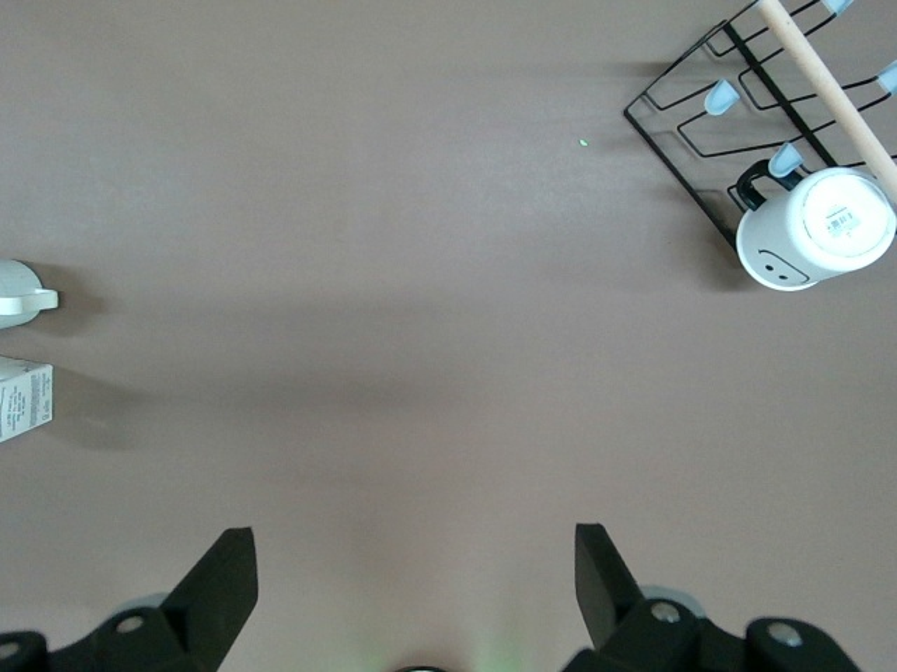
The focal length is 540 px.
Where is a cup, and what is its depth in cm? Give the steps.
Location: (823, 230)
Opposite edges: (816, 172), (816, 283)
Apparent size = 283 - 172 = 111 px
True size ≈ 9.6 cm
Depth = focal length × true size / apparent size = 540 × 9.6 / 111 = 46.7 cm
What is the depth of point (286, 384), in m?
0.64
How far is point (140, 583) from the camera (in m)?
0.70
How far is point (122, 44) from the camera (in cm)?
56.8
